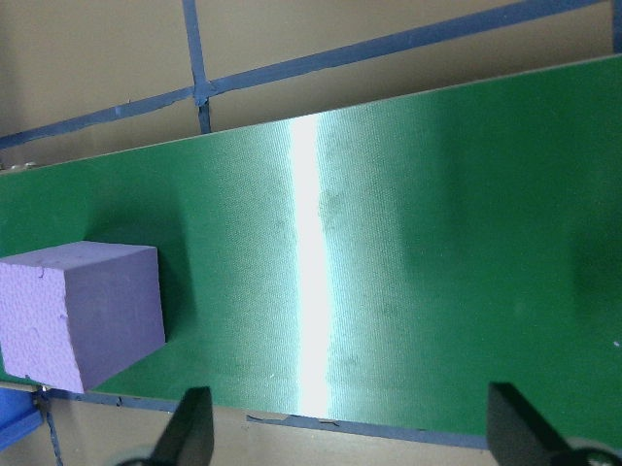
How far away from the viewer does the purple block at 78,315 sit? Somewhere near 21.6 centimetres.
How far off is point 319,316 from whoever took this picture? 21.9 centimetres, roughly.
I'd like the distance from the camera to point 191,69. 30.2 centimetres, roughly.
